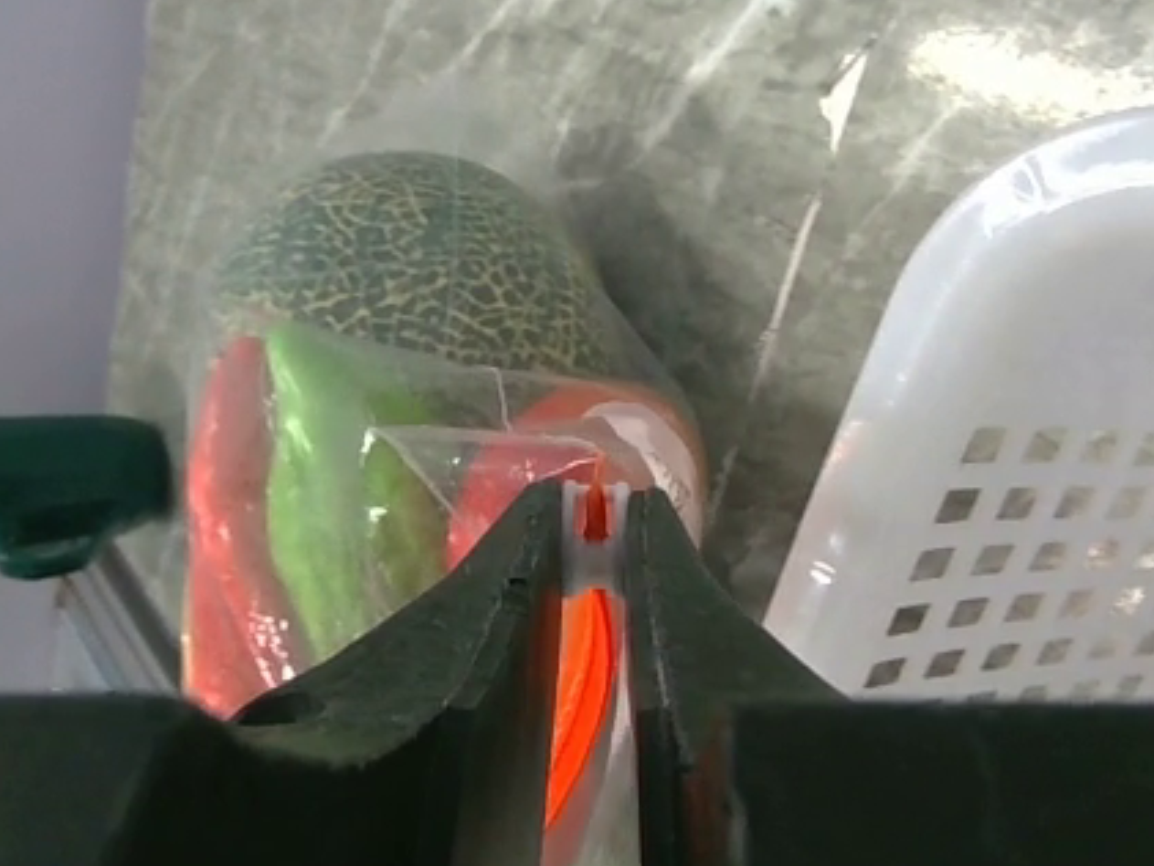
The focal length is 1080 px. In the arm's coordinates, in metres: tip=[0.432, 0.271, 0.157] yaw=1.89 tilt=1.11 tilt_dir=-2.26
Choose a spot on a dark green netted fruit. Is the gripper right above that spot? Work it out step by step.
Dark green netted fruit: pixel (407, 250)
Going straight down, the gripper lands at: (1063, 450)
Error right in the image ≈ -0.105 m
Error up in the image ≈ 0.045 m
Image right, in the arm's axes = (cos(yaw), sin(yaw)) = (cos(1.89), sin(1.89)) = (-0.314, 0.949)
Image up, in the arm's axes = (-sin(yaw), cos(yaw)) = (-0.949, -0.314)
Move = error right × image right + error up × image up = -0.105 × (-0.314, 0.949) + 0.045 × (-0.949, -0.314) = (-0.010, -0.114) m
Target = tip + move = (0.432, 0.271) + (-0.010, -0.114) = (0.422, 0.157) m
Distance to move = √((-0.010)² + (-0.114)²) = 0.114 m
Lined up (within 0.02 m)? 0.114 ≥ 0.02, so no
